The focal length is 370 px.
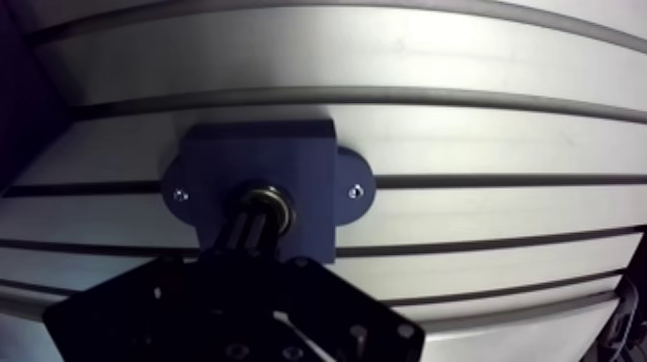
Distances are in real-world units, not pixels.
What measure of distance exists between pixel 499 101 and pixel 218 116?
0.154 metres

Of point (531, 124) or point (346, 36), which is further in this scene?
point (531, 124)

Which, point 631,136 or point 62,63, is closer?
point 62,63

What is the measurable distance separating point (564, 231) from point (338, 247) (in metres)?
0.170

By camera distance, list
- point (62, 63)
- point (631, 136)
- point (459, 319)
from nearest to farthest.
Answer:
point (62, 63) < point (631, 136) < point (459, 319)

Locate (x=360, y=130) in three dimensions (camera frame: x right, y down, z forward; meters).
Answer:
(0.021, -0.031, 0.190)

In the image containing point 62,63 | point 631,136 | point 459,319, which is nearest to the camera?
point 62,63

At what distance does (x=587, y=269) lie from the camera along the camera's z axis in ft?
0.822

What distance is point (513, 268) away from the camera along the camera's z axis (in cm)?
24.4

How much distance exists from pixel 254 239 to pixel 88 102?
129 millimetres

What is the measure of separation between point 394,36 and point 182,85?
109mm

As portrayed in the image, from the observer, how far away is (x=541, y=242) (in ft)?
0.775

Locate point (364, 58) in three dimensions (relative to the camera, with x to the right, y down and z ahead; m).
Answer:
(0.022, -0.064, 0.171)

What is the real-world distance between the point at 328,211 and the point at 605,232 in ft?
0.788

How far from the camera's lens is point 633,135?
19.0cm

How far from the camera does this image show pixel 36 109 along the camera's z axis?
0.491ft

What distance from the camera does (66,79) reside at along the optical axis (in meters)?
0.167

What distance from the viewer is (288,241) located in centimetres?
19.2

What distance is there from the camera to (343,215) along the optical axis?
0.665 feet

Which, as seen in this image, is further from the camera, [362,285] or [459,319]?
[459,319]

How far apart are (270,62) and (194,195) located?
0.076 metres

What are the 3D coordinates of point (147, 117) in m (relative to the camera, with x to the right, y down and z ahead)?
(-0.093, -0.040, 0.182)

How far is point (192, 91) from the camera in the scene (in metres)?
0.176
